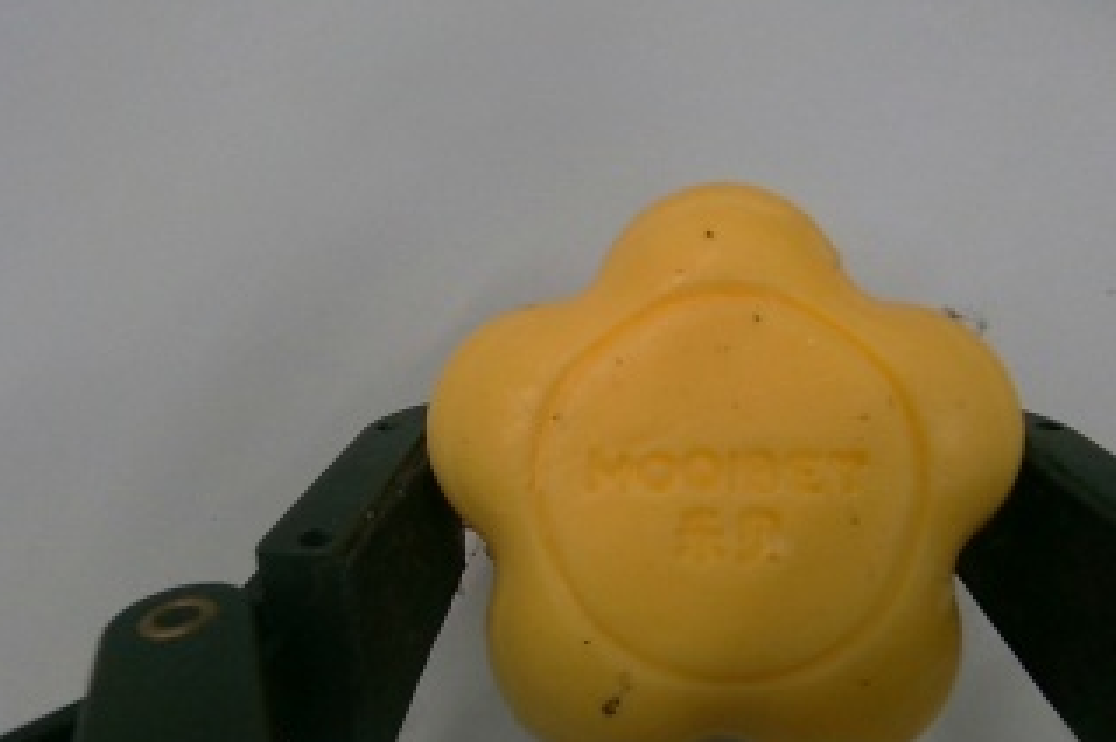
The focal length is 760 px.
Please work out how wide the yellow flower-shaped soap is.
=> 5.6 centimeters
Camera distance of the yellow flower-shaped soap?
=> 6.9 centimeters
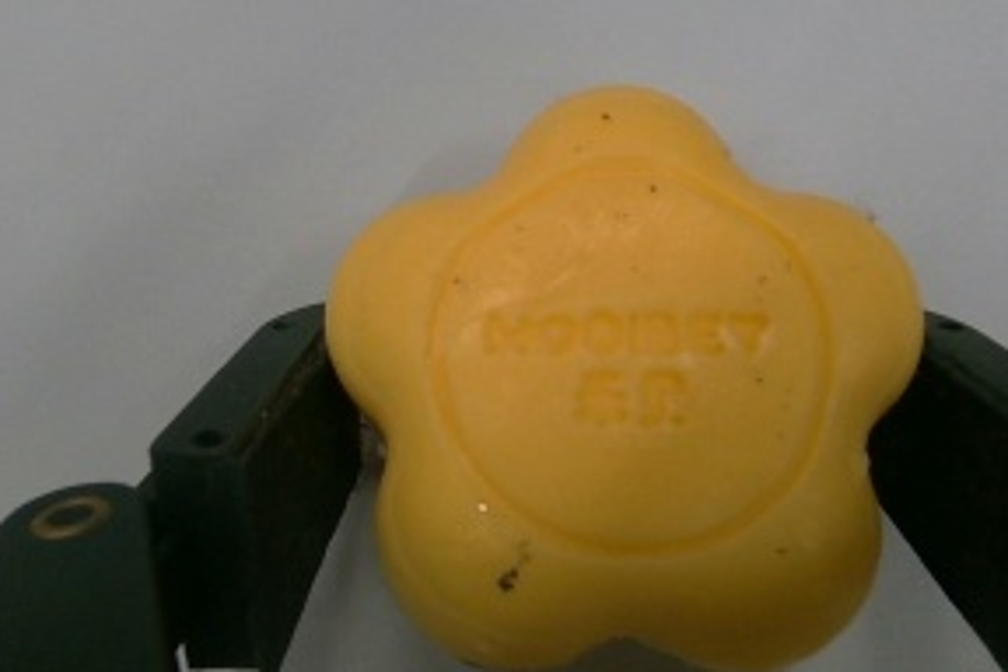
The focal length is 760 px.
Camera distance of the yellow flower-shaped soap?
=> 6.7 centimeters
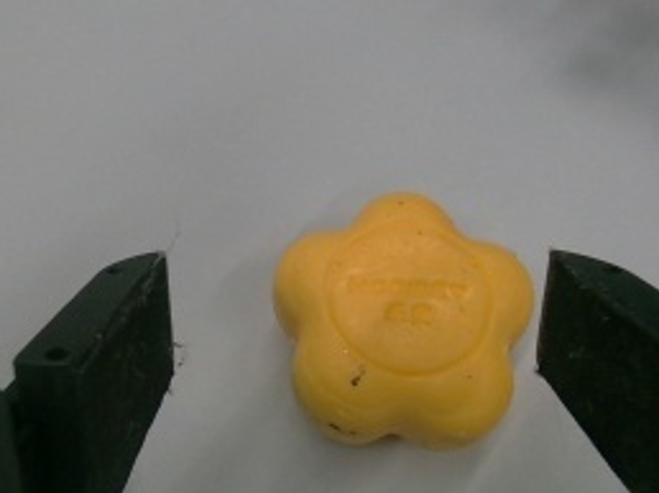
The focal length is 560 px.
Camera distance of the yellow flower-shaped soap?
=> 12.8 centimeters
